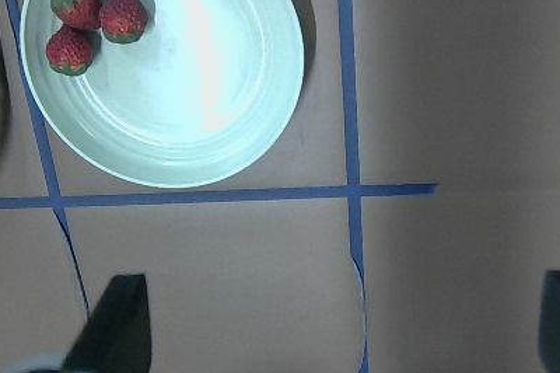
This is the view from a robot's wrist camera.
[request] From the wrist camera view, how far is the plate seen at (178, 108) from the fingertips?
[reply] Approximately 341mm.
